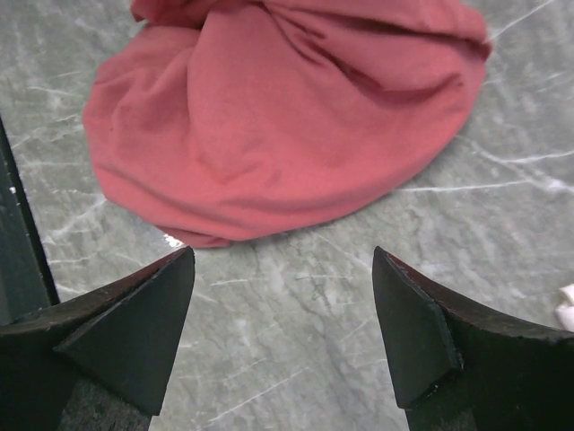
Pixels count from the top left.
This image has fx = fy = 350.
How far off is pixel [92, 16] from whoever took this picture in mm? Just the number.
329
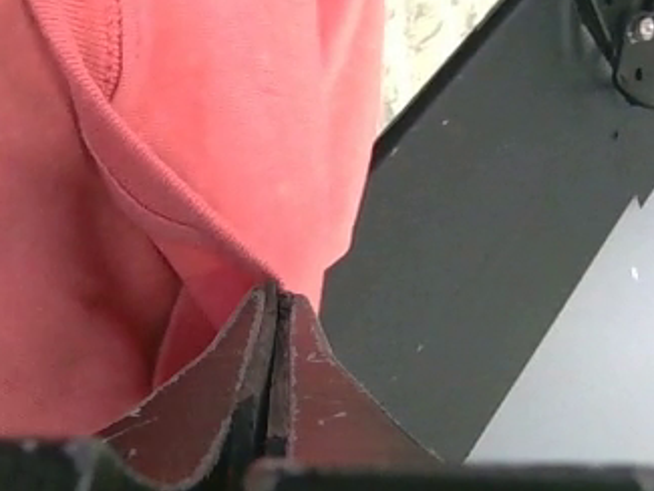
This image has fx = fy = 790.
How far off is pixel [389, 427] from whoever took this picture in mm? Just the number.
84
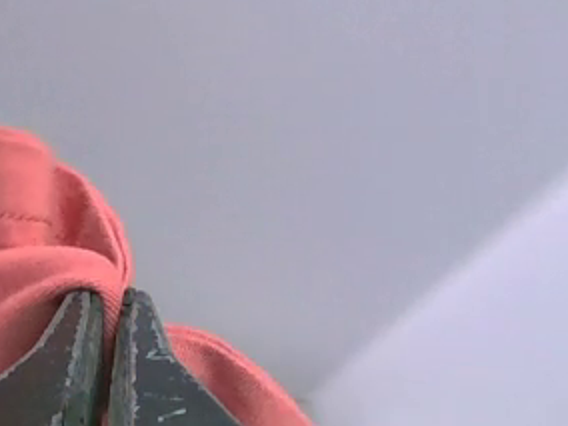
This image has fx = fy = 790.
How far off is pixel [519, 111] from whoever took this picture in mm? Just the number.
926
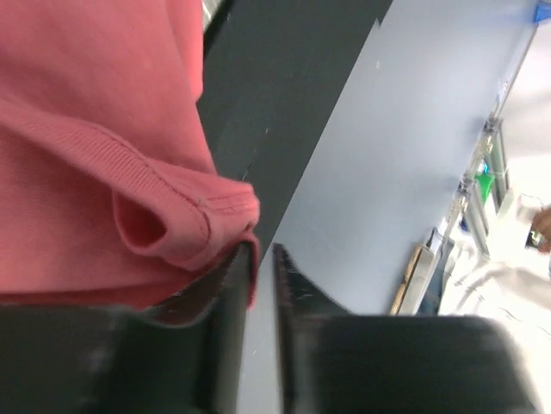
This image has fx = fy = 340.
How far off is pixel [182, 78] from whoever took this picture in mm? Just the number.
128
